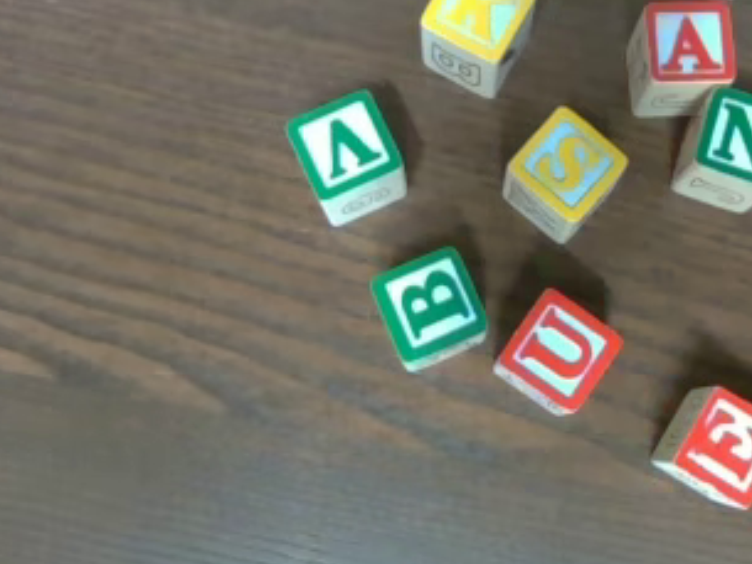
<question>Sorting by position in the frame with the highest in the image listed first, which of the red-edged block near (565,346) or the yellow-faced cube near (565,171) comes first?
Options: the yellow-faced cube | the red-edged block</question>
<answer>the yellow-faced cube</answer>
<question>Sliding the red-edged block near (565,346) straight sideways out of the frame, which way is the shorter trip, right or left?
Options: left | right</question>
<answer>right</answer>
